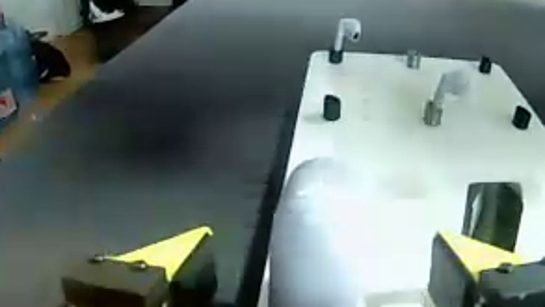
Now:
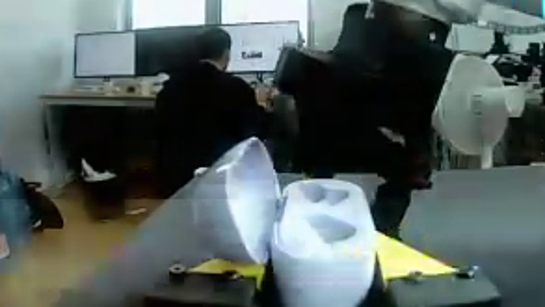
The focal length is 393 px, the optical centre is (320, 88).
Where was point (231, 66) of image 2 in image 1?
out of view
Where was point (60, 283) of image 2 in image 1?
hidden
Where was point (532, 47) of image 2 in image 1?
out of view
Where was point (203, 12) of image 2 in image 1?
out of view
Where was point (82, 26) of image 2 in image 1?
out of view
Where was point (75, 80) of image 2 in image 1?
out of view
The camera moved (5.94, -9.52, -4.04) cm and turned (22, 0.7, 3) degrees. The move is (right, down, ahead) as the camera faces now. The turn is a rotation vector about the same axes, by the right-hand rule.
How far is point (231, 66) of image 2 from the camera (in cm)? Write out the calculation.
Match in image 1: out of view, so can't triangulate
Estimated depth ≈ 242.0 cm
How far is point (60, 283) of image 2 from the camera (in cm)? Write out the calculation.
Match in image 1: hidden, so can't triangulate
Estimated depth ≈ 127.8 cm
